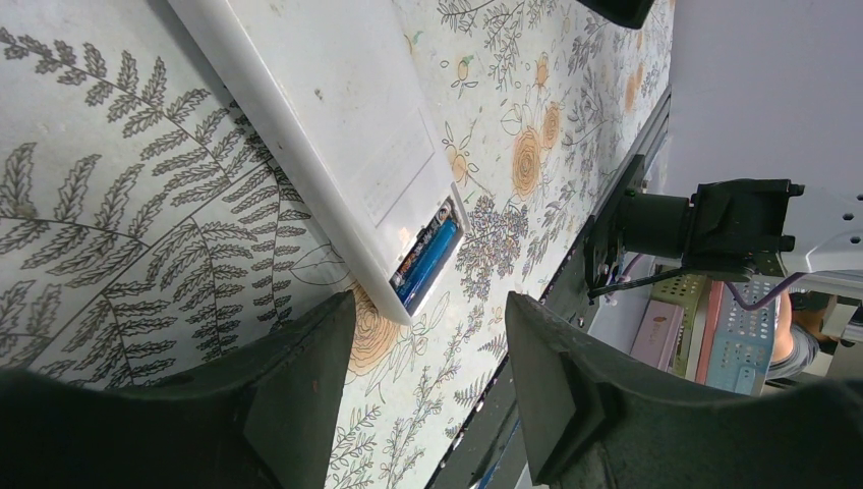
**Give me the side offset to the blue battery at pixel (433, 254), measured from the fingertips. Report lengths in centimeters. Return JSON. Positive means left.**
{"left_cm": -0.2}

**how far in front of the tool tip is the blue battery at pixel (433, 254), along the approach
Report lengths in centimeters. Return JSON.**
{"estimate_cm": 2.7}

